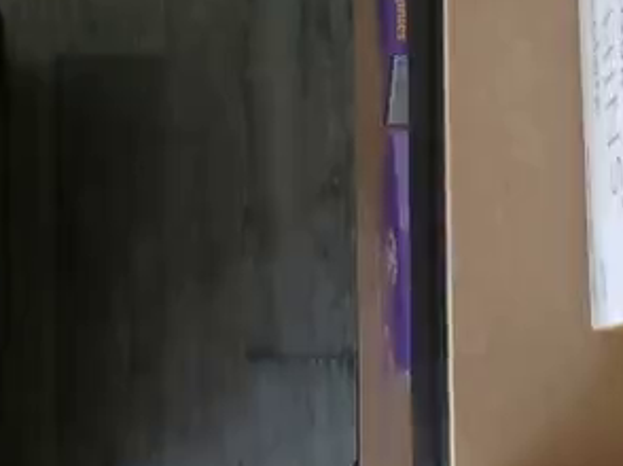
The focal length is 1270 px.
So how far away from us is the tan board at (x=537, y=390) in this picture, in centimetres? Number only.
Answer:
26.0
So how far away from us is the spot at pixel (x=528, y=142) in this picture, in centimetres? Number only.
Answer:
26.8
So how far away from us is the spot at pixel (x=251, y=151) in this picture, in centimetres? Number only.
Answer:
101.0
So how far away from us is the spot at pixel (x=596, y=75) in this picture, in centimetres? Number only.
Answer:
24.6
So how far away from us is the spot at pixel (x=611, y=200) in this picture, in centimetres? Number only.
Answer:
23.7
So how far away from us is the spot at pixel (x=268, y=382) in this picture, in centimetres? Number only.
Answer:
98.3
